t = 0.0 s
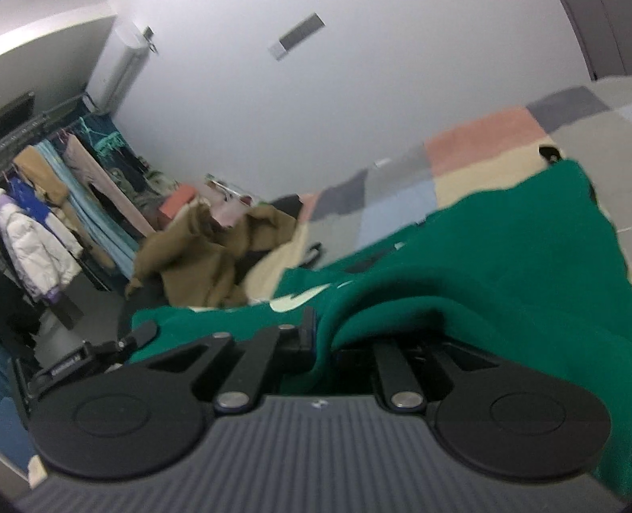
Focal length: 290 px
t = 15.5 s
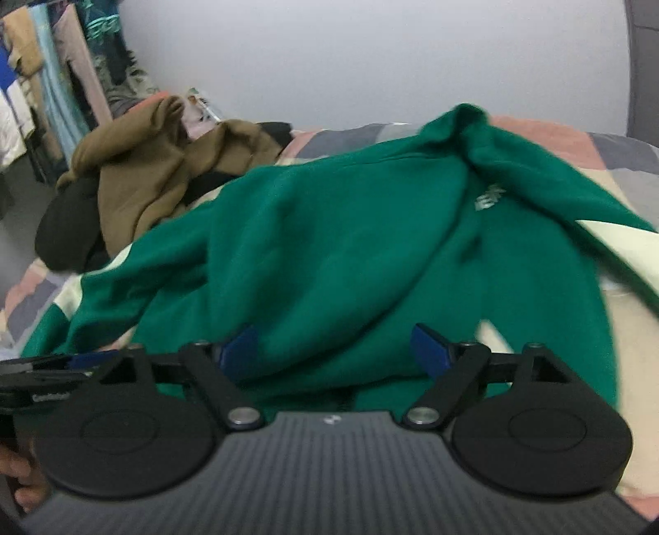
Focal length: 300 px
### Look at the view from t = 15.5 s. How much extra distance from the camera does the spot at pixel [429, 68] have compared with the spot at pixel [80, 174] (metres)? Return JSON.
{"answer_m": 0.75}

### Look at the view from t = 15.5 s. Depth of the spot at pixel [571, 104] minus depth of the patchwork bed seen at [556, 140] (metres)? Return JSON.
{"answer_m": 0.64}

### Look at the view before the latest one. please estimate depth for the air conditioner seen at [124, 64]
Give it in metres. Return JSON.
{"answer_m": 1.37}

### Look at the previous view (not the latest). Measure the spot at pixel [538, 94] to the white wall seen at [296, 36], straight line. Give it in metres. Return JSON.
{"answer_m": 1.36}

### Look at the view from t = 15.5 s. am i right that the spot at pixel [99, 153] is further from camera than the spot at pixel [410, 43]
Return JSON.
{"answer": false}

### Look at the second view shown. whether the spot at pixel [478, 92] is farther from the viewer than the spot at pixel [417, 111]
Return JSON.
{"answer": false}

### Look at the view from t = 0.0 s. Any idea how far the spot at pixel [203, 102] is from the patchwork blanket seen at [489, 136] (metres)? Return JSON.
{"answer_m": 1.78}

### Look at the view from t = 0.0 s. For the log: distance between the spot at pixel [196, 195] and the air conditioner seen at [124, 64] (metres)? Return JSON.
{"answer_m": 1.17}

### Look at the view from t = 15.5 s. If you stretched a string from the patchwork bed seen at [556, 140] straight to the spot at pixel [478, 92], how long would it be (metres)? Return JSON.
{"answer_m": 1.08}

